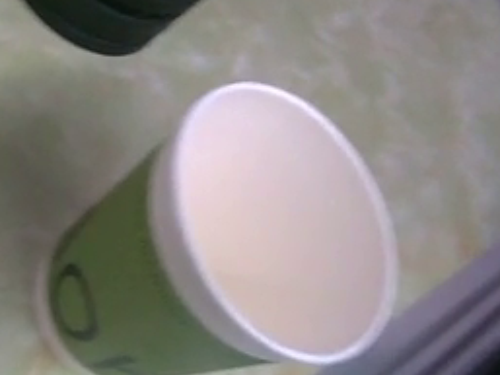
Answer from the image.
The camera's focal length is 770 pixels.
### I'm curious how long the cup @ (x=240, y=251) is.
0.114 meters.

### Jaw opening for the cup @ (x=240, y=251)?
0.079 meters.

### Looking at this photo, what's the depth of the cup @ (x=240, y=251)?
0.265 meters.

